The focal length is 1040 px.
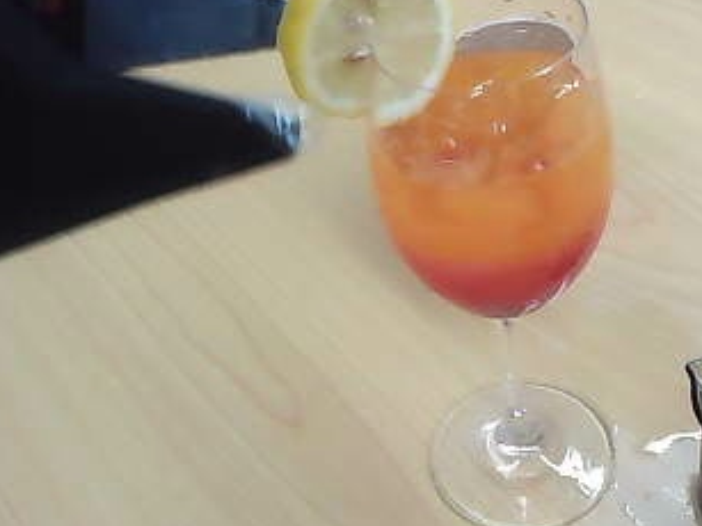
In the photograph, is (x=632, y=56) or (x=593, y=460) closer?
(x=593, y=460)

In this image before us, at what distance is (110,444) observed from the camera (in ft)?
1.542

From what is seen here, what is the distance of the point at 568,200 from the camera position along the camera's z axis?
0.975 ft

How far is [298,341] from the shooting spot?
49.6 cm

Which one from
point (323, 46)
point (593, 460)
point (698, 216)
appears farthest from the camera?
point (698, 216)

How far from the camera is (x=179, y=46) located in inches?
12.63

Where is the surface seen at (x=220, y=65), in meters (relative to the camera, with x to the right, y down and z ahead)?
(-0.087, -0.133, 0.699)

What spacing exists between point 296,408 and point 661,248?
192mm

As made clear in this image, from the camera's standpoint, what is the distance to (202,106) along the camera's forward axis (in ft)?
0.798

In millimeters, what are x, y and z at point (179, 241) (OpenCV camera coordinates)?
(-93, -12, 569)

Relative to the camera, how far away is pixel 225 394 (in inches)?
18.89

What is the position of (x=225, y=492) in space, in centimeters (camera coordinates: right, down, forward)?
(-5.2, 9.6, 43.9)

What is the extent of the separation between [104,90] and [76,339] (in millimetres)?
310

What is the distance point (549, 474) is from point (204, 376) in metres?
0.169

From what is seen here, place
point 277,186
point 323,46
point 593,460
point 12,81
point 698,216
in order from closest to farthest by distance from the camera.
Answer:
1. point 12,81
2. point 323,46
3. point 593,460
4. point 698,216
5. point 277,186

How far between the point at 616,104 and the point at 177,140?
15.74 inches

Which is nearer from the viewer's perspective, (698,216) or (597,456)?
(597,456)

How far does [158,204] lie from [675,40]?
12.83 inches

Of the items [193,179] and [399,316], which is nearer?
[193,179]

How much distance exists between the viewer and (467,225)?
0.972 ft

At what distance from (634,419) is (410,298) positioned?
0.126 metres

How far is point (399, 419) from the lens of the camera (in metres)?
0.450

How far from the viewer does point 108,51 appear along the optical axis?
324 mm
